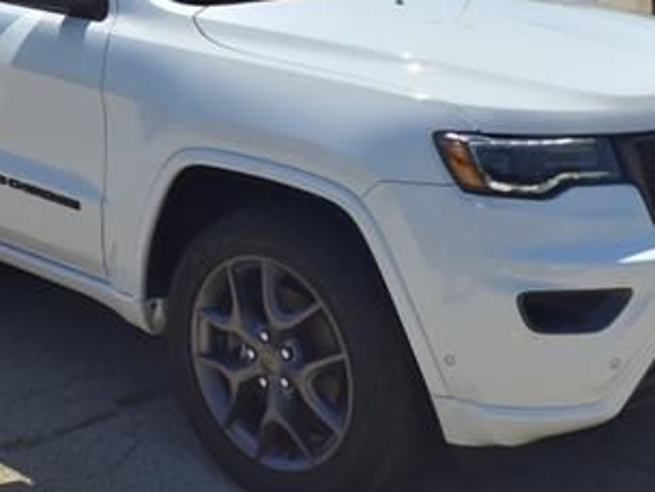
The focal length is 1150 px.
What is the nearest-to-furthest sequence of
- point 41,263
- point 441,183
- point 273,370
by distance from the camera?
point 441,183 → point 273,370 → point 41,263

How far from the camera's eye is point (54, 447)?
3.60m

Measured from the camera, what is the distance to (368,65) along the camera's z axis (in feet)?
9.53

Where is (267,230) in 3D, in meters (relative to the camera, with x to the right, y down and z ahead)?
(-0.16, -0.04, 3.02)

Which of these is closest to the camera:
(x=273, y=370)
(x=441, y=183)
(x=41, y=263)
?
(x=441, y=183)

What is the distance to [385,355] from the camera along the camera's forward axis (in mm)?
2880

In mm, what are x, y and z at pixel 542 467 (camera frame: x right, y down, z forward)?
(630, 650, 3532)

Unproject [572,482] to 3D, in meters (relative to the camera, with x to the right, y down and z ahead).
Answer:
(0.70, 0.68, 3.45)

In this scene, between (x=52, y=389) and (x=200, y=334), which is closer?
(x=200, y=334)

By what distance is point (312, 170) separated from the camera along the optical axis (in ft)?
9.40

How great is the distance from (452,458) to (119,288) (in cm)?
112

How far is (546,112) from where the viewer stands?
8.91 feet

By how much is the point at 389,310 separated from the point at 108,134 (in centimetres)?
105

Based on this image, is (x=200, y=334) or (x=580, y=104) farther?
(x=200, y=334)

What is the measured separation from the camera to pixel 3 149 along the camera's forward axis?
3718 mm

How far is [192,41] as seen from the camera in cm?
319

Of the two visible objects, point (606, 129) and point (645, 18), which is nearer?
point (606, 129)

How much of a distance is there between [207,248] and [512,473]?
44.6 inches

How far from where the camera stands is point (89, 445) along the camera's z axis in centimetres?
362

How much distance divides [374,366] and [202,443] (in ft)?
2.59

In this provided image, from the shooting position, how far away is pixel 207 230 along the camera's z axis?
321 cm

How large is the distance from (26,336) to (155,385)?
2.32ft

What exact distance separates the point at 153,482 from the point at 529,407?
1.20 meters
